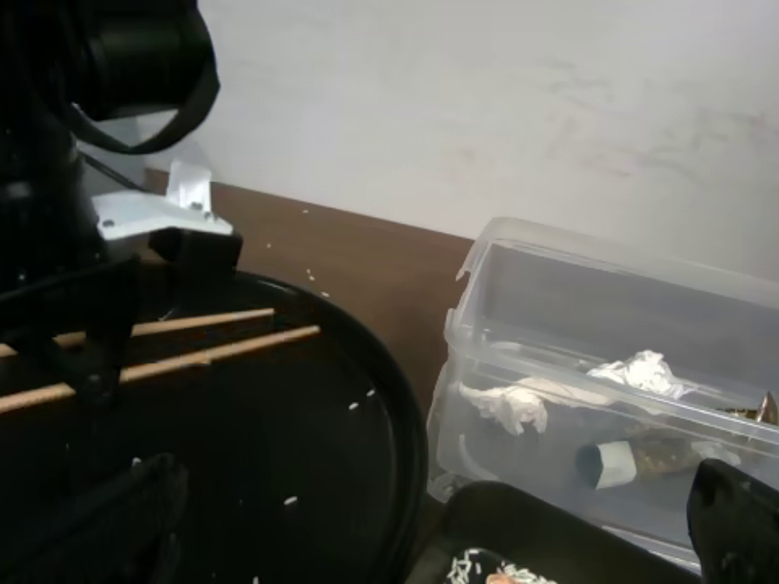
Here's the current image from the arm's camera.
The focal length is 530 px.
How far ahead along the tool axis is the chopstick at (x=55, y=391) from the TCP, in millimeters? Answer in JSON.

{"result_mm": 185}

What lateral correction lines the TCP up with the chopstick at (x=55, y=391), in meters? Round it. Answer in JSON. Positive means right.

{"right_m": -0.23}

